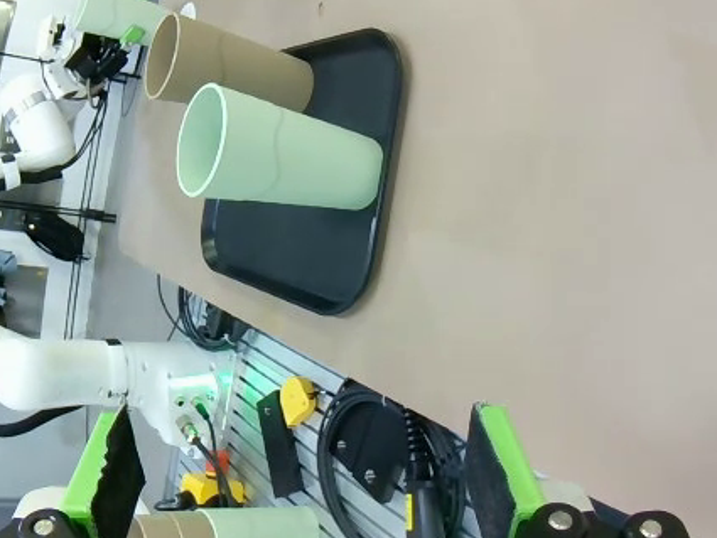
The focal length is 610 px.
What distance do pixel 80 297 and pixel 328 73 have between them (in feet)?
13.17

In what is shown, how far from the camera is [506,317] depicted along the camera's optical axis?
1.342ft

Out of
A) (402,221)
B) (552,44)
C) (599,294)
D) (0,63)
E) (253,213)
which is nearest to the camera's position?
(599,294)

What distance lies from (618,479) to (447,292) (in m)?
0.19

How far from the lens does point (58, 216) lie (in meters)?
3.82

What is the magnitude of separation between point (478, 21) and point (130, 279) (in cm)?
347.5

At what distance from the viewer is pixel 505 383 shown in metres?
0.40

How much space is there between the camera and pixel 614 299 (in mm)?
346

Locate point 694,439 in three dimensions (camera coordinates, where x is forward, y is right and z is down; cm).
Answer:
(29.6, 18.7, 9.4)

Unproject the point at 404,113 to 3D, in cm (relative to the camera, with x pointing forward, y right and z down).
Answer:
(50.7, 4.0, -13.1)

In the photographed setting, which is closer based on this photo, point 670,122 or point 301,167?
point 670,122

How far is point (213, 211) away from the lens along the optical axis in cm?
76.7

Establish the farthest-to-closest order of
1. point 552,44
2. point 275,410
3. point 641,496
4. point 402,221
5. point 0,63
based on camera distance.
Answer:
1. point 0,63
2. point 275,410
3. point 402,221
4. point 552,44
5. point 641,496

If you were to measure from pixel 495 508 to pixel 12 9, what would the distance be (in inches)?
172.66

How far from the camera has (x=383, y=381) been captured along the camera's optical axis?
0.50 meters

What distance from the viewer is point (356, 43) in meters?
0.55

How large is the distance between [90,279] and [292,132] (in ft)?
13.49

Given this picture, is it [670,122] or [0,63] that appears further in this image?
[0,63]

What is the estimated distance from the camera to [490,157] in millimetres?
432

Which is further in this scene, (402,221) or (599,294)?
(402,221)

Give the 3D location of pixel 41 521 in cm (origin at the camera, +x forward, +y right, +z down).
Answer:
(9.0, -5.4, 4.5)

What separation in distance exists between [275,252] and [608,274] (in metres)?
0.38

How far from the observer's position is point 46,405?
836 mm
